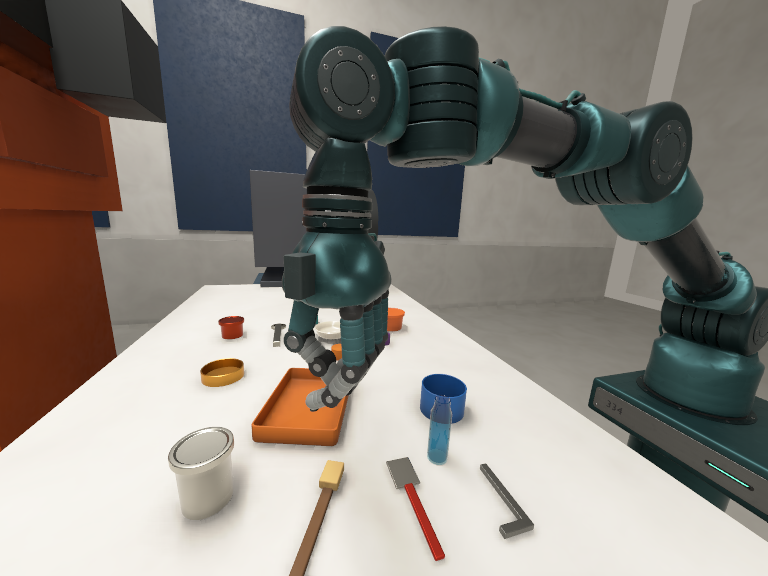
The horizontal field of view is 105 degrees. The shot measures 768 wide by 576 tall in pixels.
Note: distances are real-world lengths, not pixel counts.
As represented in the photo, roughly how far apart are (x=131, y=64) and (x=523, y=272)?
172.76 inches

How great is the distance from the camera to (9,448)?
0.417 metres

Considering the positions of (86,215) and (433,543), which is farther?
(86,215)

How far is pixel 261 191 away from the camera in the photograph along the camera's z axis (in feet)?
4.557

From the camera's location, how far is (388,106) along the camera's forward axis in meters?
0.219

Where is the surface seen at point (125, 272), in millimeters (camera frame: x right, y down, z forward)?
(-2496, -150, 2866)

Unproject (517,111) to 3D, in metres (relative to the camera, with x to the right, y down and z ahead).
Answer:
(0.119, -0.157, 0.264)

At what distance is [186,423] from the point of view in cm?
48.2

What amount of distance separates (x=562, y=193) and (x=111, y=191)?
1653mm

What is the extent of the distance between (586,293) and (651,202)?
207.22 inches

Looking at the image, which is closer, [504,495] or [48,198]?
[504,495]

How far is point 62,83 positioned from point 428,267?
10.934ft

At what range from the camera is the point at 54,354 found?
102.8 centimetres

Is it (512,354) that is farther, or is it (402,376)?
(512,354)

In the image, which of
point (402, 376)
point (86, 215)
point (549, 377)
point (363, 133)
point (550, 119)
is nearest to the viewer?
point (363, 133)

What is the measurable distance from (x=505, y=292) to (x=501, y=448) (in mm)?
4108

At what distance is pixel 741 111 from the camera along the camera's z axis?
404.4 cm

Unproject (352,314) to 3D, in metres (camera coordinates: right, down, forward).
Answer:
(-0.024, 0.020, 0.226)

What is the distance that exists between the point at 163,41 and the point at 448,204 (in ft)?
10.349

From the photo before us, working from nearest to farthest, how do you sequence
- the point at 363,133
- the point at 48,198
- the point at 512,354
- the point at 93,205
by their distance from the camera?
1. the point at 363,133
2. the point at 48,198
3. the point at 93,205
4. the point at 512,354

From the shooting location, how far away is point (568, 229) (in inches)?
173.34

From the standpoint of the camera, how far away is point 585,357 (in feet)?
8.786

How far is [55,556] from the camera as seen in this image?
0.292m
